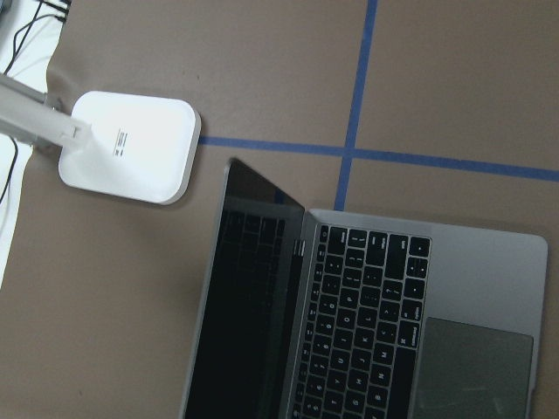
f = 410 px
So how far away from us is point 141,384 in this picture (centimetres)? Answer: 43.3
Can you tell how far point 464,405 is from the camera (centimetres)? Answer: 34.3
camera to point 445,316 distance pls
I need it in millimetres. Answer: 356
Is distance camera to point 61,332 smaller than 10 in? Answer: nope
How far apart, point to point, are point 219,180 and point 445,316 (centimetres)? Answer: 26.1
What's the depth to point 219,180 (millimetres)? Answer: 443
